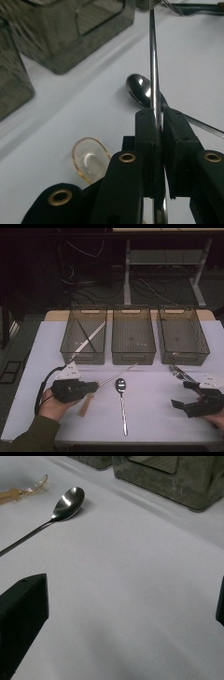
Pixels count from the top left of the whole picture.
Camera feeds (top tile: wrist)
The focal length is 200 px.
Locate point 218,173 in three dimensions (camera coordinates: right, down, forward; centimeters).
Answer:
(3.2, 1.9, 5.8)

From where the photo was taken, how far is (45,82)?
22.7cm

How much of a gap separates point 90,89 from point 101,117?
4.0 centimetres

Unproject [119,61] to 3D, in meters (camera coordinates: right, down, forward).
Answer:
(0.010, -0.062, 0.249)

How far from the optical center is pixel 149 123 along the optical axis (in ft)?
0.29

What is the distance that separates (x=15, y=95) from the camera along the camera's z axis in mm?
194

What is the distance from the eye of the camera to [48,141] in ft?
0.61

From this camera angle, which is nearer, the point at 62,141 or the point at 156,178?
the point at 156,178

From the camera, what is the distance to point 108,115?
202 millimetres

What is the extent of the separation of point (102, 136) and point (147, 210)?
0.07m

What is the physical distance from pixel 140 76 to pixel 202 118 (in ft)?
0.25

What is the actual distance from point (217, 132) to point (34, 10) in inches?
7.80

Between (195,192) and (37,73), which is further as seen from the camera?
(37,73)

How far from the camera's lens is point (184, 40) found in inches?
10.98

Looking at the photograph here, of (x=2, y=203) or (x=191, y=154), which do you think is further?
(x=2, y=203)

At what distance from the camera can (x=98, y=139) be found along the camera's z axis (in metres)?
0.19

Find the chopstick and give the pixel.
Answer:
[153, 56]

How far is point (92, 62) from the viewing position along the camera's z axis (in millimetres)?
247
